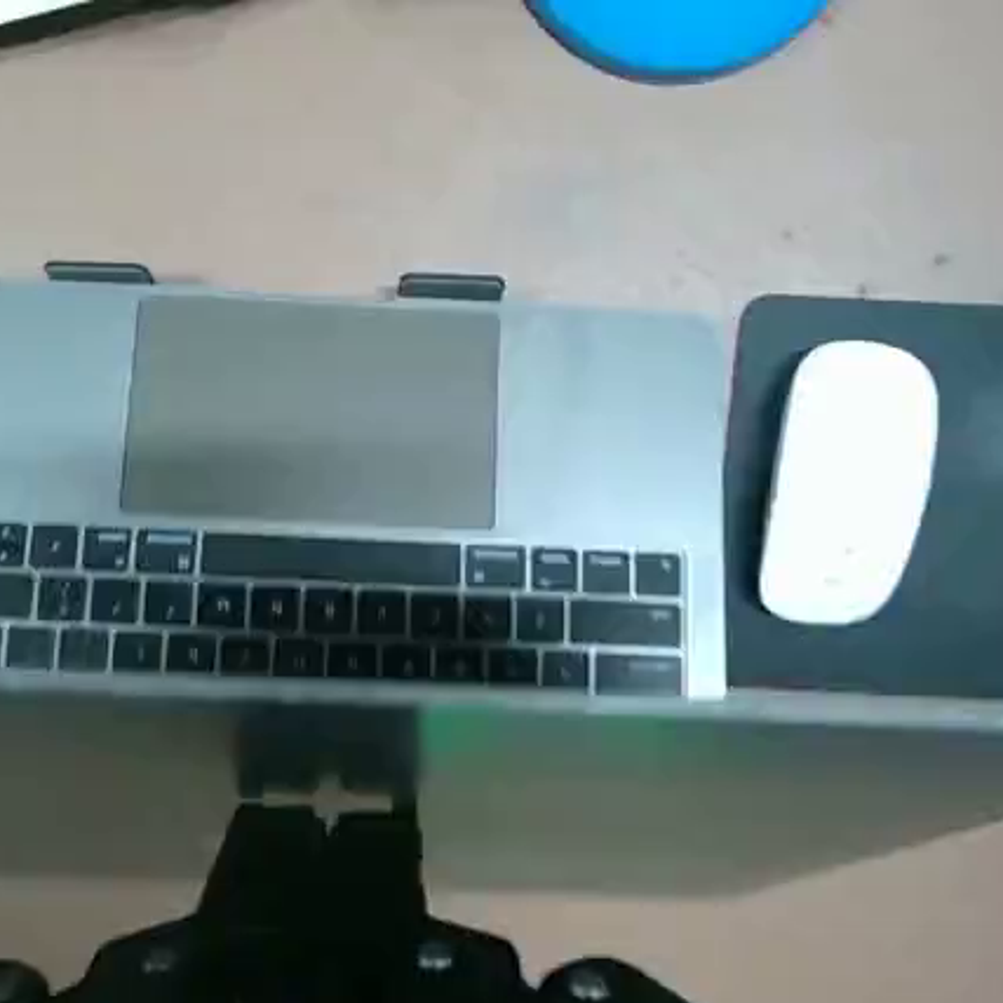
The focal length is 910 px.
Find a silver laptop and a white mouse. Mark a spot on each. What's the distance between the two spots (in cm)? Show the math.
Silver laptop: at (174, 492), depth ≈ 32.5 cm
White mouse: at (853, 470), depth ≈ 34.9 cm
Gap in the image plane ≈ 25.6 cm
Depth gap = 34.9 - 32.5 = 2.4 cm
Total distance = √(gap in the image plane² + depth gap²) = √(25.6² + 2.4²) = 25.7 cm
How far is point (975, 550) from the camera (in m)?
0.378
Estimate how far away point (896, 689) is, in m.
0.390
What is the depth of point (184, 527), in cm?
32.4
